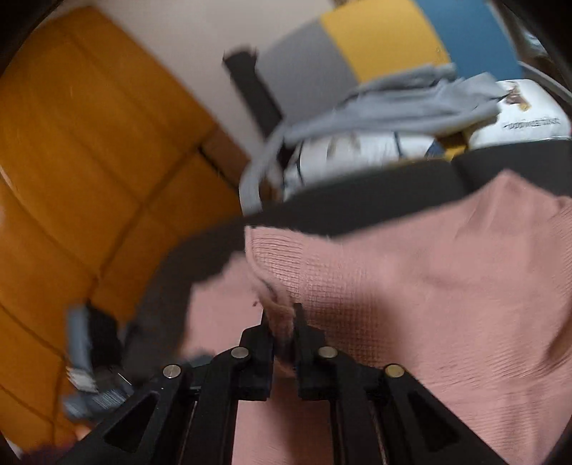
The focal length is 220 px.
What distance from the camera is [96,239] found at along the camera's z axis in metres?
0.662

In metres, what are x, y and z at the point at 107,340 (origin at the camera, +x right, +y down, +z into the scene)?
(-0.181, 0.098, 0.157)

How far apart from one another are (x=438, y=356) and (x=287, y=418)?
15.5 cm

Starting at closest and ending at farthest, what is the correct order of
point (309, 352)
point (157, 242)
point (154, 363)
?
point (309, 352), point (154, 363), point (157, 242)

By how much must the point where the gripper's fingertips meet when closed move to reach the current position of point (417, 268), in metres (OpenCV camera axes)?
(0.135, -0.015, 0.061)

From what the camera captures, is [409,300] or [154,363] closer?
[409,300]

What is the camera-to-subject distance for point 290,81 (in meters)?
0.704

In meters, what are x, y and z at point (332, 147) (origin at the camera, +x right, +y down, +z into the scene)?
(0.158, -0.309, 0.629)

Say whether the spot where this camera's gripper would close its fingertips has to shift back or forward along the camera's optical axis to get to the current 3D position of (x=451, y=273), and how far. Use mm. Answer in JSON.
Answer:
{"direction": "forward", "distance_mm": 38}

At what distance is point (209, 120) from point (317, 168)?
37.50 inches

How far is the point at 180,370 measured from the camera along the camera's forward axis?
2.59 inches

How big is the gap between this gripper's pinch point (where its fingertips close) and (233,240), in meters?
0.359

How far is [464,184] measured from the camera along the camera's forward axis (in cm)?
20.8

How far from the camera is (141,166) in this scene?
2.750 ft

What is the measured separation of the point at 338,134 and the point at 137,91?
1.113 metres

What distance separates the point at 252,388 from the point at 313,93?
92.0 cm

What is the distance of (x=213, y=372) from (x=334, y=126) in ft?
2.425

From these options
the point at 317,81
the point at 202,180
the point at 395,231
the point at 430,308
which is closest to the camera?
the point at 430,308

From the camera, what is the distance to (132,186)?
80.5 centimetres

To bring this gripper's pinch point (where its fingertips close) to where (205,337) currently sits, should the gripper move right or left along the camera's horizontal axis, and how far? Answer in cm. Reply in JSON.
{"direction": "left", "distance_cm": 12.3}

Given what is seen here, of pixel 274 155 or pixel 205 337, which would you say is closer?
pixel 205 337

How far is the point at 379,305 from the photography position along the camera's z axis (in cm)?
17.4

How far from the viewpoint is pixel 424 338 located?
0.150 m

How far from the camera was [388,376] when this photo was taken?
6.1 cm

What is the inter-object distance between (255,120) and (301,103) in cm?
31.2

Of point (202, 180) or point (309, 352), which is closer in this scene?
point (309, 352)

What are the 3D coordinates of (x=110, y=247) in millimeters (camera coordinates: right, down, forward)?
(-718, 4, 708)
